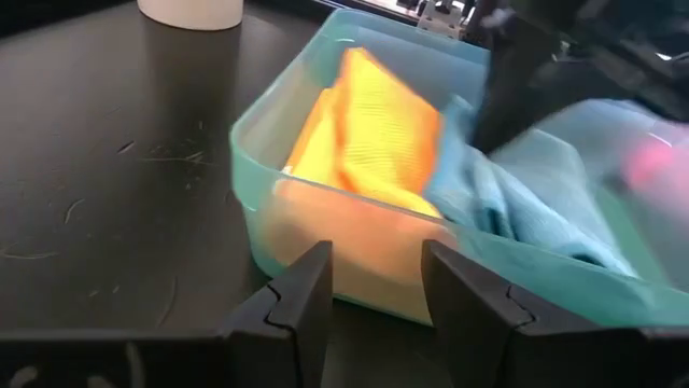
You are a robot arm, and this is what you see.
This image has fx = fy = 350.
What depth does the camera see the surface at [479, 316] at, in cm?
6.9 cm.

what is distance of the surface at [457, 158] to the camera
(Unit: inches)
7.3 in.

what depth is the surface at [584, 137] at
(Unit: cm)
26.4 cm.

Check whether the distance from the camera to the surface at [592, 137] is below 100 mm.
No.

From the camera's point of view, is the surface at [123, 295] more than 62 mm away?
Yes.

